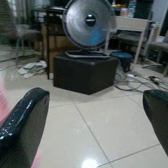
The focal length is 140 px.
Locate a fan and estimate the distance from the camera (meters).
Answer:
[87, 23], 1.165 meters

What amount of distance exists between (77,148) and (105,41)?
0.870 metres

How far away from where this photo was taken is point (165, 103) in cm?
7.5

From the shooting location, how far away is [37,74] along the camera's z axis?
5.063ft

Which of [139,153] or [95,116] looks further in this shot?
[95,116]

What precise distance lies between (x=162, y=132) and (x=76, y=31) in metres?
1.199

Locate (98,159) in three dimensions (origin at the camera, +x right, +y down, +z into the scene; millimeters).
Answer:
(74, 397, 753)

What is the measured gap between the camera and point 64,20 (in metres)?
1.157

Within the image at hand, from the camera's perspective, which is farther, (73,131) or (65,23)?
(65,23)

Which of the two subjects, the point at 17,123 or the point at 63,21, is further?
the point at 63,21

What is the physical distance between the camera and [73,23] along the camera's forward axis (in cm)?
116.8

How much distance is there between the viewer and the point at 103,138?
0.868 meters

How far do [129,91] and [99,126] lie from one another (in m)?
0.597

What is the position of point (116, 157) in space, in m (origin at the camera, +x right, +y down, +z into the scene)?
(0.174, 0.396, 0.769)

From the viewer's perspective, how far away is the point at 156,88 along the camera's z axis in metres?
1.481

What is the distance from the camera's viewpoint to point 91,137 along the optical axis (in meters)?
0.866

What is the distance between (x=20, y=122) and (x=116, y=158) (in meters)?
0.823

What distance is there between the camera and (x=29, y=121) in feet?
0.219
